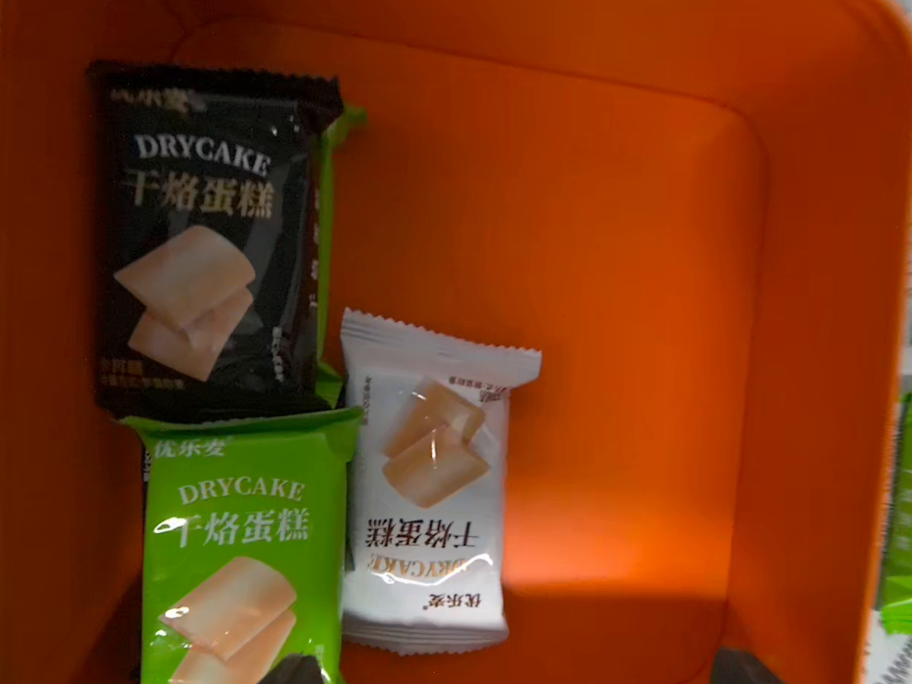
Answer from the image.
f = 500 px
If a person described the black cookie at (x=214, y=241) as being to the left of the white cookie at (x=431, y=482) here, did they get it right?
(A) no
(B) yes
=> (B)
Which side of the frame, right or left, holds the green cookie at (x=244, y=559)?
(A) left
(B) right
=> (A)
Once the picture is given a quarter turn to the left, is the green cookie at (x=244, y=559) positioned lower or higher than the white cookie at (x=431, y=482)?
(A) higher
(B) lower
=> (B)
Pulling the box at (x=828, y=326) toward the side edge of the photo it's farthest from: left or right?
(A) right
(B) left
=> (B)
